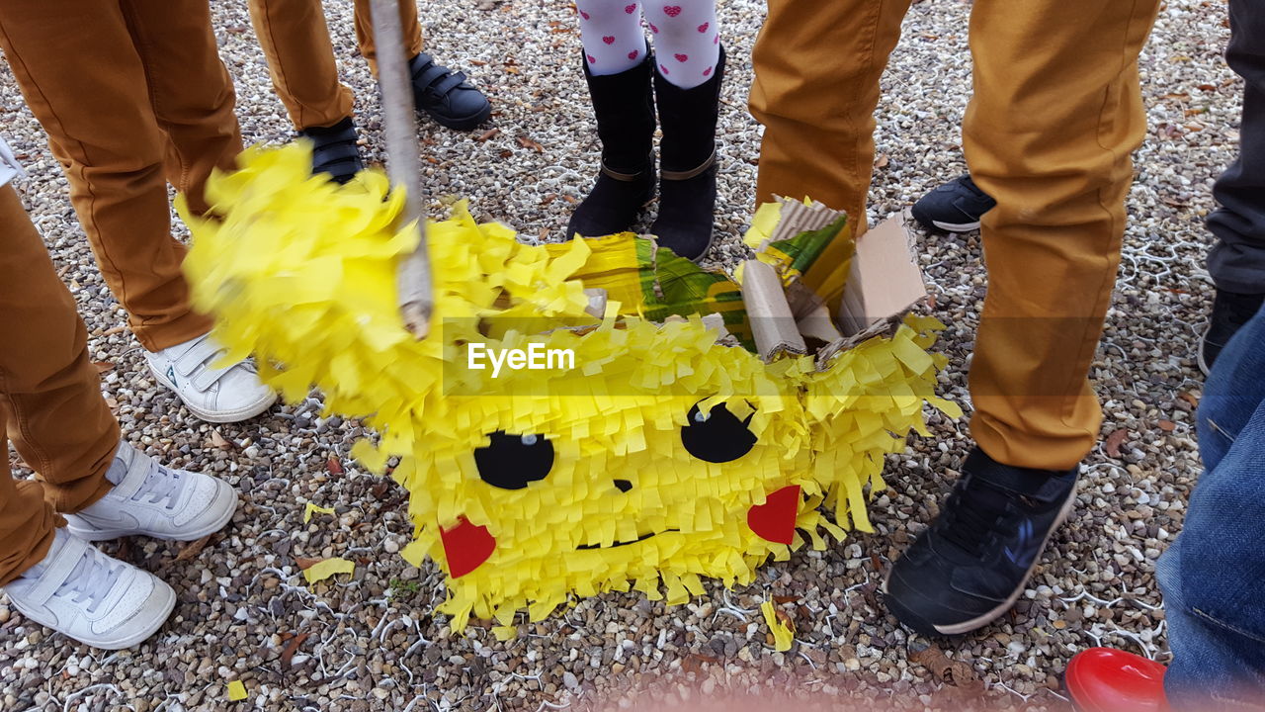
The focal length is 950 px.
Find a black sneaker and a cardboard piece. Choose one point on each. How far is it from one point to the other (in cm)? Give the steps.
Black sneaker: pixel (979, 546), depth ≈ 88.8 cm
Cardboard piece: pixel (881, 278), depth ≈ 79.5 cm
Gap in the image plane ≈ 26.9 cm
Depth gap = 88.8 - 79.5 = 9.3 cm
Distance = √(gap in the image plane² + depth gap²) = √(26.9² + 9.3²) = 28.5 cm
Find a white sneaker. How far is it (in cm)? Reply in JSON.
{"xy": [154, 501], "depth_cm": 98.6}
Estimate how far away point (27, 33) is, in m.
0.87
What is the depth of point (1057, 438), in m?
0.82
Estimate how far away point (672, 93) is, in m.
1.16
